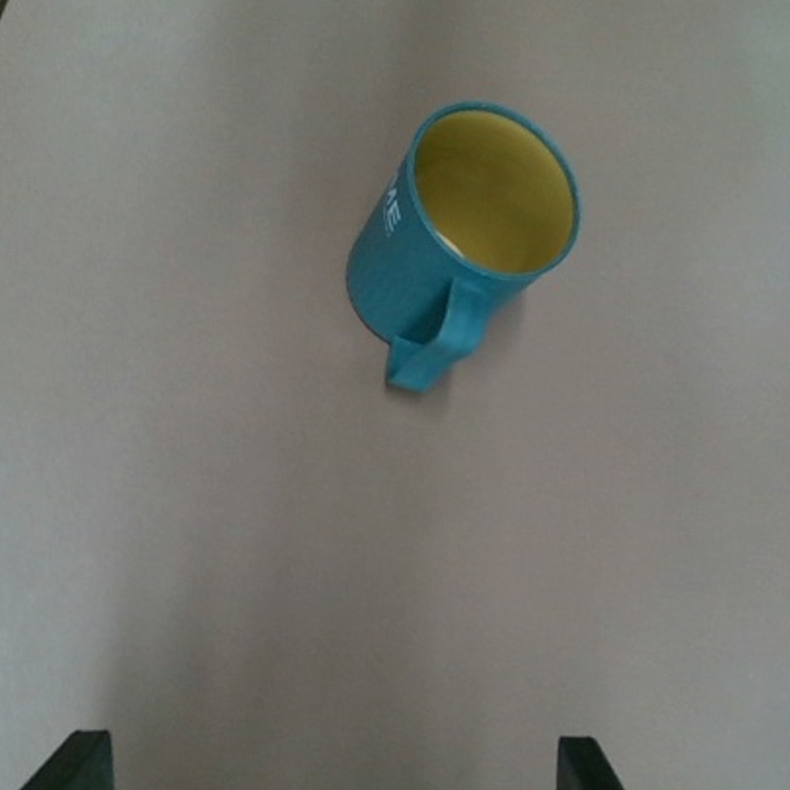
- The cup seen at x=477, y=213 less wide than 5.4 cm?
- no
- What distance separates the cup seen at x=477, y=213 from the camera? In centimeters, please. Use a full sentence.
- Relative to the camera, the cup seen at x=477, y=213 sits at a depth of 34.5 cm.
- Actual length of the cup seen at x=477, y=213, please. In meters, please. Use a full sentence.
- Judging from the image, the cup seen at x=477, y=213 is about 0.114 m long.
